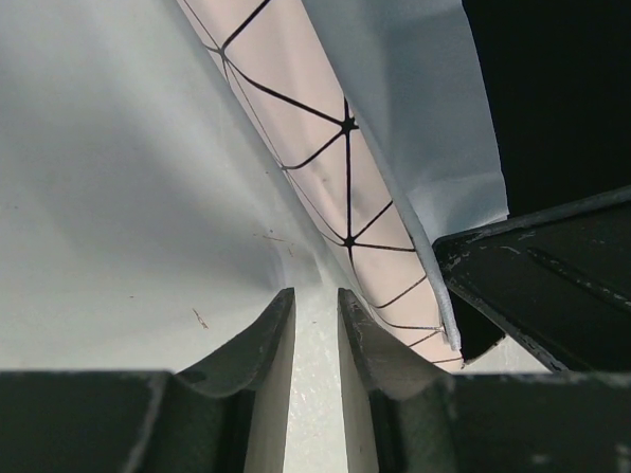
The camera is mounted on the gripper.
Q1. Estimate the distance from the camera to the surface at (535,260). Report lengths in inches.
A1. 5 inches

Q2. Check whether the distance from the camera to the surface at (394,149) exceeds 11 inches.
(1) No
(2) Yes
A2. (1) No

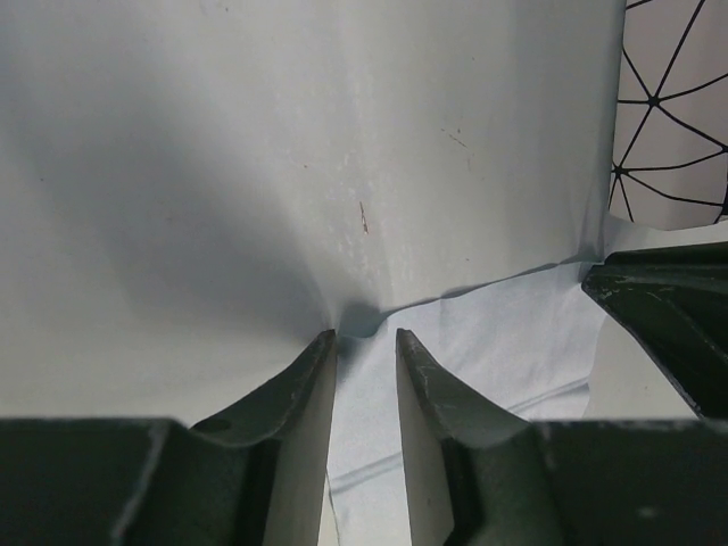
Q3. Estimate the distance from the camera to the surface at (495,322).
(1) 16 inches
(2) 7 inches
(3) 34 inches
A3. (2) 7 inches

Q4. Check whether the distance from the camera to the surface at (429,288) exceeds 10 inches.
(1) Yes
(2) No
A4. (2) No

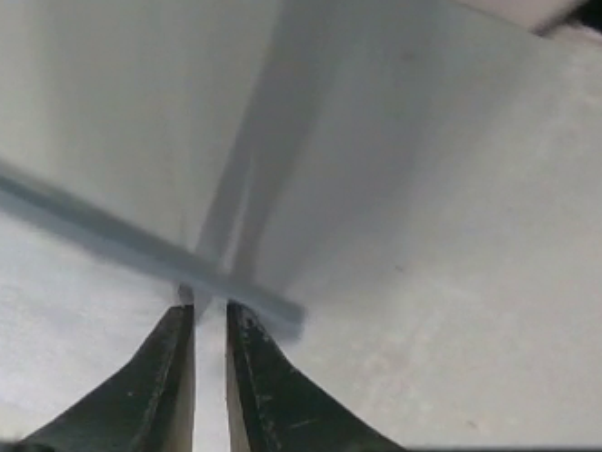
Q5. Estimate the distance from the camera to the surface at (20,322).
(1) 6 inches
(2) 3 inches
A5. (1) 6 inches

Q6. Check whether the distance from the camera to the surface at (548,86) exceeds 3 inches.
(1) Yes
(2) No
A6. (1) Yes

